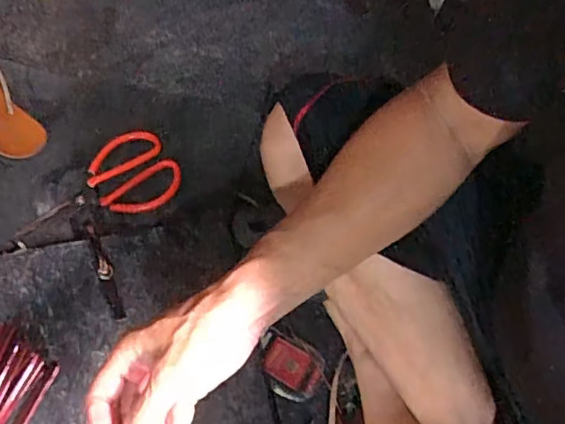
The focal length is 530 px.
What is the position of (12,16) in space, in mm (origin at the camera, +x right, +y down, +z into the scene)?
(-430, -311, 786)

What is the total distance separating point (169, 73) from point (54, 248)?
311 mm

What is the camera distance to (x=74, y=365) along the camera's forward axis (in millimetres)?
560

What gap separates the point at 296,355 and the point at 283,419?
0.215ft

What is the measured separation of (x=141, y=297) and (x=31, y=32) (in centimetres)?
46.7

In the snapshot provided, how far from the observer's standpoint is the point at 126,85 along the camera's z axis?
2.448 feet

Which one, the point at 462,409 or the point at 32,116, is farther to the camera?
the point at 32,116

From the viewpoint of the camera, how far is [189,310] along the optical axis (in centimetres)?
37.9

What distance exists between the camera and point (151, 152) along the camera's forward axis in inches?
27.77

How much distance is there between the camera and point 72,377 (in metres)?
0.56

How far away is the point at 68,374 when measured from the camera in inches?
21.81

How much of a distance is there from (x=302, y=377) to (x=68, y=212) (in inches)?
13.24

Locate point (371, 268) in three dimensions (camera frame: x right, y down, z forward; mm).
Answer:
(75, 47, 485)

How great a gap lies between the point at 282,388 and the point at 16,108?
0.50 m

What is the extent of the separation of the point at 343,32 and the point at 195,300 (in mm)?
553

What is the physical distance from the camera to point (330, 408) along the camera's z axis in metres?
0.59

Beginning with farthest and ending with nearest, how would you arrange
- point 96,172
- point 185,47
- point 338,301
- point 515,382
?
point 185,47, point 96,172, point 338,301, point 515,382

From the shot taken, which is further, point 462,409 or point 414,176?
point 462,409

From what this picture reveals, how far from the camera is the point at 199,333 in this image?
0.37 metres

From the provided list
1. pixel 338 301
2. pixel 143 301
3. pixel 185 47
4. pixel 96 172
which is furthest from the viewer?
pixel 185 47

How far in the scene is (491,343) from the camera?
1.587 feet

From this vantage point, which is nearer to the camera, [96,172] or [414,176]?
[414,176]

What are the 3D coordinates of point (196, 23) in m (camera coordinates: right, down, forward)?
(-0.135, -0.294, 0.804)
